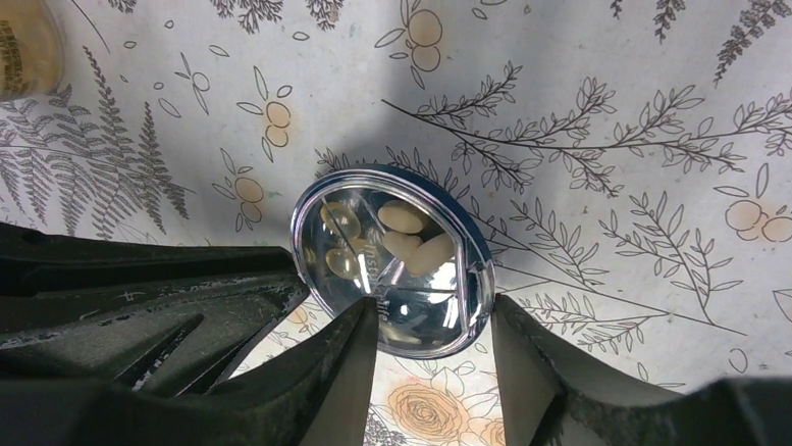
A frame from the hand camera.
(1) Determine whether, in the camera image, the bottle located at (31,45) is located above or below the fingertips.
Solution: Above
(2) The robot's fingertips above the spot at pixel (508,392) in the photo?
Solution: Yes
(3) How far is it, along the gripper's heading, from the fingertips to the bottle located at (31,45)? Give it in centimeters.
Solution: Approx. 7.3 centimeters
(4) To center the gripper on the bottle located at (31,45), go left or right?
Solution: Left
